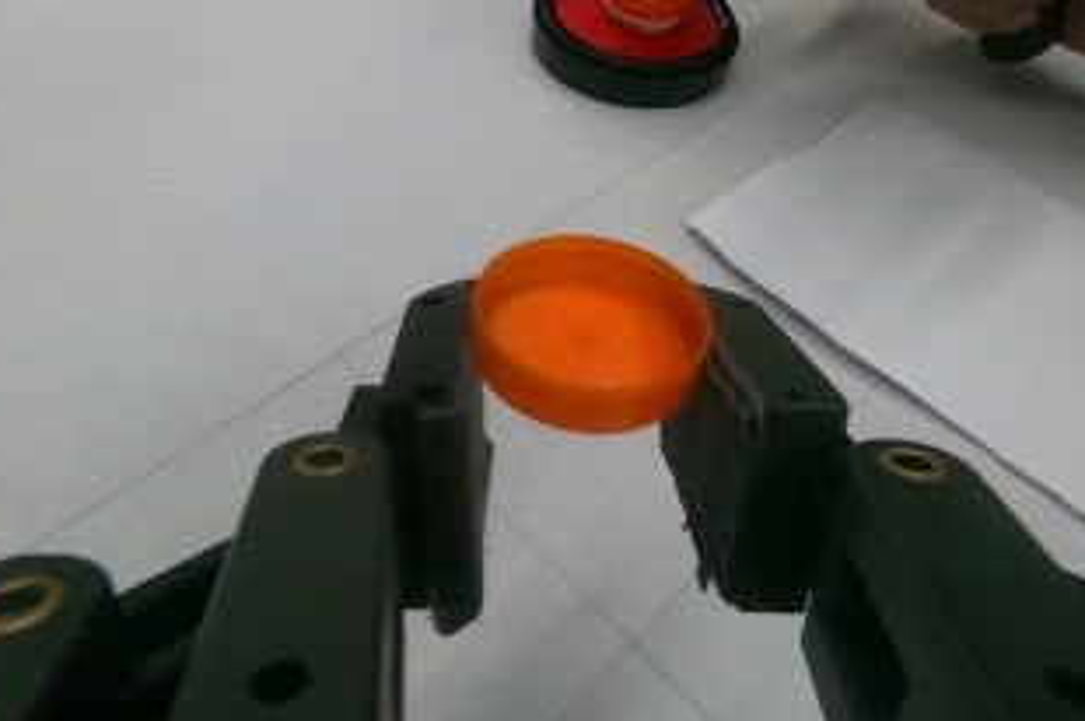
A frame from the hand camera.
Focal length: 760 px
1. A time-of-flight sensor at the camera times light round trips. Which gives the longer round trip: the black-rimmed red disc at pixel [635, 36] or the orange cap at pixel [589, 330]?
the black-rimmed red disc
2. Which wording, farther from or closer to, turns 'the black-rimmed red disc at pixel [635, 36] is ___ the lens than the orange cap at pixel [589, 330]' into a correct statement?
farther from
